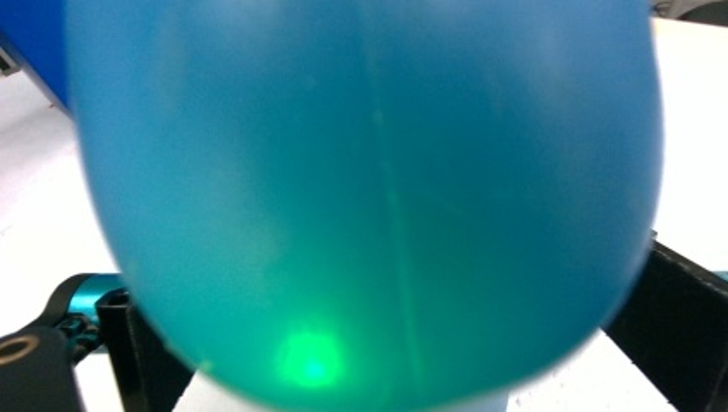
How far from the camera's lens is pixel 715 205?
197mm

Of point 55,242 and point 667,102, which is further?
point 667,102

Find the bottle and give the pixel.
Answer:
(370, 198)

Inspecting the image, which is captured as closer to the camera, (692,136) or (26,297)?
(26,297)

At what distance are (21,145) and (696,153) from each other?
50.9 centimetres

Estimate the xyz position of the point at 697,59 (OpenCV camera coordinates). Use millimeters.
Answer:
(259, -113, 288)

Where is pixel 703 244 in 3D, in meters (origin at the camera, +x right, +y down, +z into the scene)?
(0.167, 0.019, 0.182)

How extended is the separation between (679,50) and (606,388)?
29.6 cm

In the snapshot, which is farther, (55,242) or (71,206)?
(71,206)

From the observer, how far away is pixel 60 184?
0.28 m

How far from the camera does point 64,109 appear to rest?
31.5 centimetres

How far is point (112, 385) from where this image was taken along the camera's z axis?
169 mm

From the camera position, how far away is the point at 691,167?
0.22 m

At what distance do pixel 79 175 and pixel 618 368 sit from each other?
1.168 feet

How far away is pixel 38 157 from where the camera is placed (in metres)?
0.31

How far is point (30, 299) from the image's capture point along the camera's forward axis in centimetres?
20.8

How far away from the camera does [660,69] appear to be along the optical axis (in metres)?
0.28

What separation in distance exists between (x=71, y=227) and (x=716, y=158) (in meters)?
0.40
